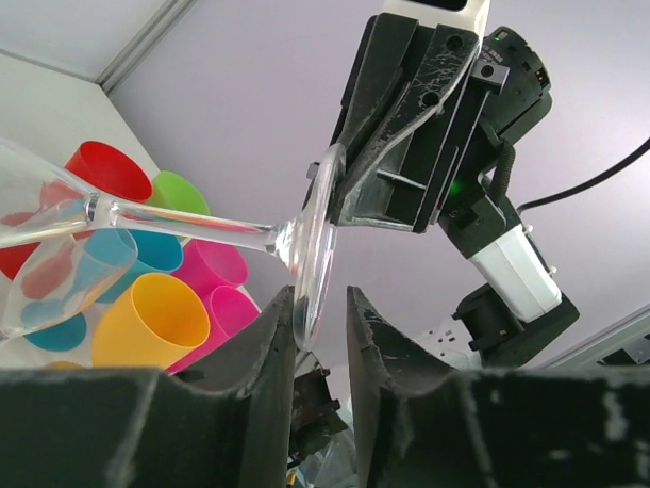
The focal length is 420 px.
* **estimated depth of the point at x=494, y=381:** 34 millimetres
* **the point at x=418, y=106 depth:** 185 millimetres
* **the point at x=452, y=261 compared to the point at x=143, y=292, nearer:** The point at x=143, y=292
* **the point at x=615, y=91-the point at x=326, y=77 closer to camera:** The point at x=615, y=91
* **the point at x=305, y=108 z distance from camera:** 834 millimetres
